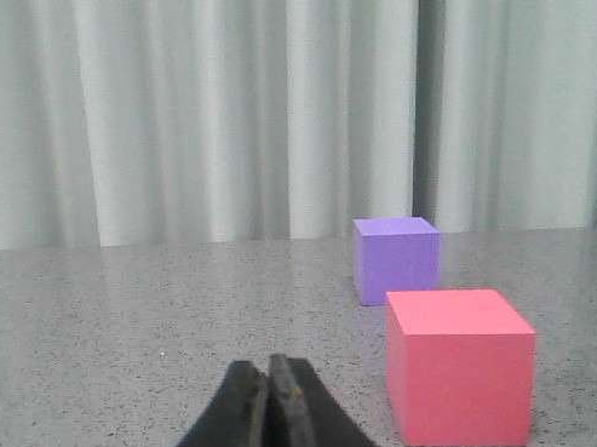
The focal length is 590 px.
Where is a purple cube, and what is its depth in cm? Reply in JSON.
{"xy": [395, 248], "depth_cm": 47.2}
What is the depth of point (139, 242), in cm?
73.1
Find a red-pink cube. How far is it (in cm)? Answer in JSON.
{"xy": [460, 345], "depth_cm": 27.8}
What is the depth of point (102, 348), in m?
0.427
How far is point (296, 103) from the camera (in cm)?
67.2
